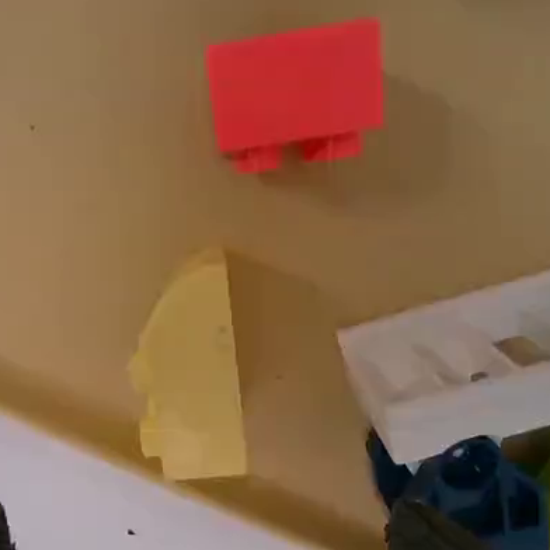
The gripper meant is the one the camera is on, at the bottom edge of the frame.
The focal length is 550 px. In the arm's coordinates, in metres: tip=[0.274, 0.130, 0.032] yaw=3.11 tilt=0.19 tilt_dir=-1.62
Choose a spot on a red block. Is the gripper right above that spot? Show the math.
Red block: pixel (296, 91)
Going straight down, the gripper lands at: (200, 438)
Error right in the picture ≈ 0.020 m
Error up in the picture ≈ 0.075 m
Picture right, in the arm's axes = (cos(yaw), sin(yaw)) = (cos(3.11), sin(3.11)) = (-1.000, 0.032)
Picture up, in the arm's axes = (-sin(yaw), cos(yaw)) = (-0.032, -1.000)
Move = error right × picture right + error up × picture up = 0.020 × (-1.000, 0.032) + 0.075 × (-0.032, -1.000) = (-0.022, -0.074) m
Goal = tip + move = (0.274, 0.130) + (-0.022, -0.074) = (0.252, 0.056) m
Distance to move = √((-0.022)² + (-0.074)²) = 0.077 m
Lined up (within 0.02 m)? 0.077 ≥ 0.02, so no
